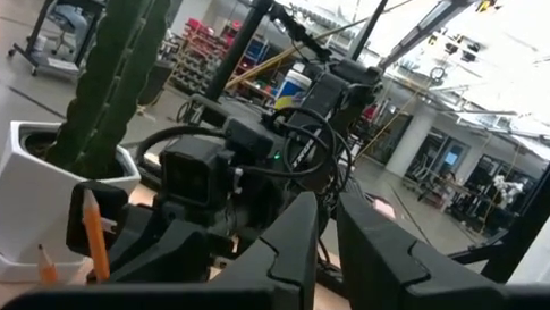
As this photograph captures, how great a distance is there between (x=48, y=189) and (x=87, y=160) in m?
0.045

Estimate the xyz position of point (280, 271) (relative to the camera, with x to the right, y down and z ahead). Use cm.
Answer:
(0.1, 1.9, 6.2)

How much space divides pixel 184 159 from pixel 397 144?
16.306 feet

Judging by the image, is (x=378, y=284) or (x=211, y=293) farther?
(x=378, y=284)

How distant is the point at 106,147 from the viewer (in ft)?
1.336

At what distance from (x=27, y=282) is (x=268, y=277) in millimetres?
456

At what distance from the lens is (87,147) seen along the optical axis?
15.47 inches

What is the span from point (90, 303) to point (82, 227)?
1.100 feet

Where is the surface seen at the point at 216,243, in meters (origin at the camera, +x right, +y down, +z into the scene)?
(-0.047, 0.071, 0.304)

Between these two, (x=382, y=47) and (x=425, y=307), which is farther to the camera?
(x=382, y=47)

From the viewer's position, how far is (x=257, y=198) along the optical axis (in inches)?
15.07

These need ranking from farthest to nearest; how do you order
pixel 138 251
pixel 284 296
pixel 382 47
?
pixel 382 47, pixel 138 251, pixel 284 296

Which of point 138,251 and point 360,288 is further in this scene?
point 138,251

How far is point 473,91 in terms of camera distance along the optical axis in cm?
447.8

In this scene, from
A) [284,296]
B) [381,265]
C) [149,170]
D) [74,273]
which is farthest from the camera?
[149,170]

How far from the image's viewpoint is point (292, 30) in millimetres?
1119

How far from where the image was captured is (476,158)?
4.776m

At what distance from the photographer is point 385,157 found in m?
5.030

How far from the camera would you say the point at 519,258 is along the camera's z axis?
613 mm

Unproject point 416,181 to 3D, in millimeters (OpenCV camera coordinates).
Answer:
(1953, 356, 4974)

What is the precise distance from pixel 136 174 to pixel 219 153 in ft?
0.550

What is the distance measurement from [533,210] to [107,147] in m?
0.649

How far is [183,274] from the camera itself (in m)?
0.289
